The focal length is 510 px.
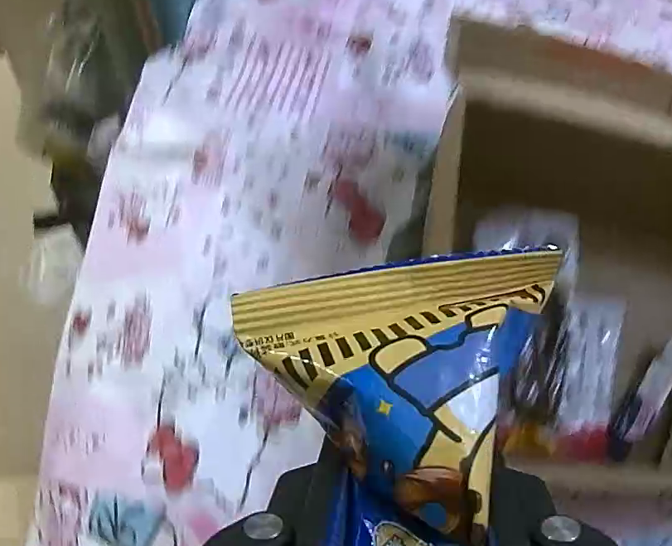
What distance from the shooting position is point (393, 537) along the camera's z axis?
3.34 inches

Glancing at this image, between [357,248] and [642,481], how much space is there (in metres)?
0.239

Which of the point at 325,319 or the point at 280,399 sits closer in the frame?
the point at 325,319

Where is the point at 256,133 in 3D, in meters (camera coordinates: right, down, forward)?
(-0.069, -0.117, 0.417)

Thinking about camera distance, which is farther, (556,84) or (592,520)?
(556,84)

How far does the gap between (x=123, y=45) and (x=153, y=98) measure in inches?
3.32

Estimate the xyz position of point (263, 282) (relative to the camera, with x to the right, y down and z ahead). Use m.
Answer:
(-0.049, 0.006, 0.344)

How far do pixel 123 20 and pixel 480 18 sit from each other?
332 millimetres

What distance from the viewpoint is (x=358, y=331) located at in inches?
3.89

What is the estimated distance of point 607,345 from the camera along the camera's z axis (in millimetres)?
292

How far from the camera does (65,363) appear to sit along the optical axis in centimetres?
33.9

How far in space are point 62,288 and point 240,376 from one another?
741 millimetres

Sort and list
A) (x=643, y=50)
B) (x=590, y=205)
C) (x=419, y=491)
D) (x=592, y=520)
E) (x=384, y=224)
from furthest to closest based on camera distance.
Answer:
(x=643, y=50) > (x=384, y=224) > (x=590, y=205) > (x=592, y=520) > (x=419, y=491)

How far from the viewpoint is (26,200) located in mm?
1015

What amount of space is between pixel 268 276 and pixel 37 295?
771mm

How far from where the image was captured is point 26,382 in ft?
2.657

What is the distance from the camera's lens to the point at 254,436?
0.287m

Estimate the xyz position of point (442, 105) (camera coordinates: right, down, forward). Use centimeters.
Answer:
(9.5, -15.8, 45.2)

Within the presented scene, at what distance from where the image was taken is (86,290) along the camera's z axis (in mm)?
368

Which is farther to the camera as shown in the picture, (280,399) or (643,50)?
(643,50)

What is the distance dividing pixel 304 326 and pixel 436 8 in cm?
56.7

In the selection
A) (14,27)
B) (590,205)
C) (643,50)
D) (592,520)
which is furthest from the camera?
(14,27)

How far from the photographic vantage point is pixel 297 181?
0.390m
